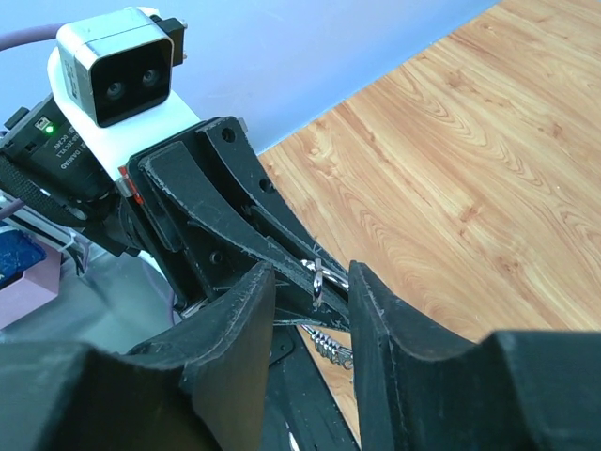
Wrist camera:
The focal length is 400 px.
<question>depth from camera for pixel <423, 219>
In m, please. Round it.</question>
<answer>0.57 m</answer>
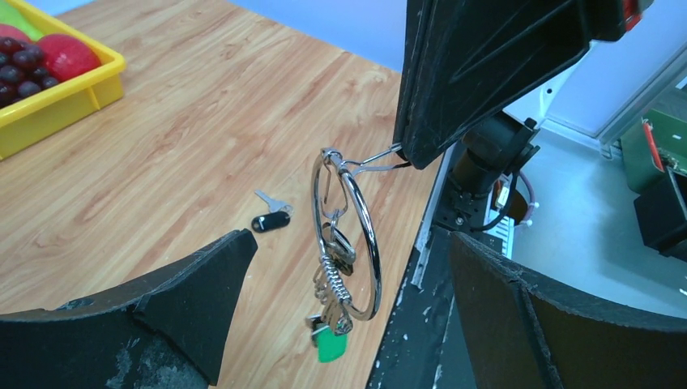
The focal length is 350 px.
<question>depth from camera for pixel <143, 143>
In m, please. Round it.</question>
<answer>0.47 m</answer>
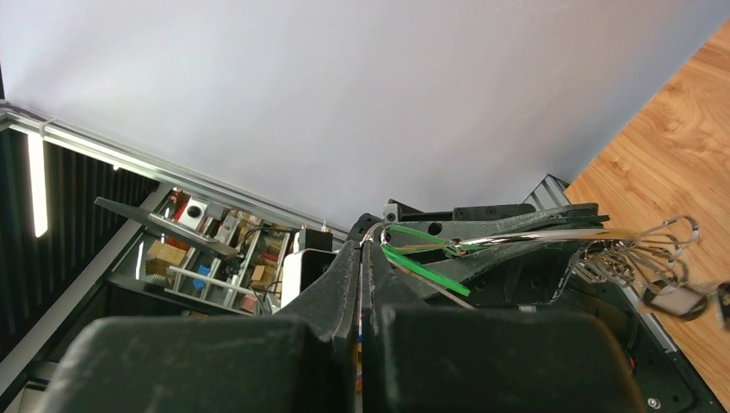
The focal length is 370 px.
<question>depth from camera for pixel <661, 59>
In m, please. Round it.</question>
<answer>0.55 m</answer>
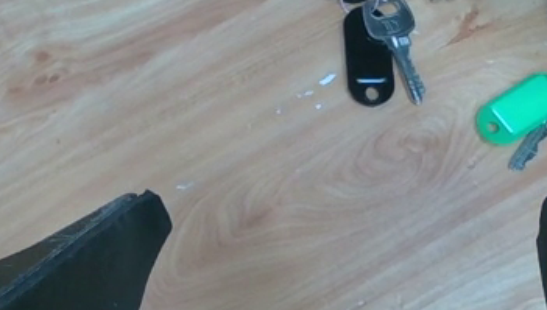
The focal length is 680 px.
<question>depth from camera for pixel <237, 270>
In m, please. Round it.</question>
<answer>0.29 m</answer>
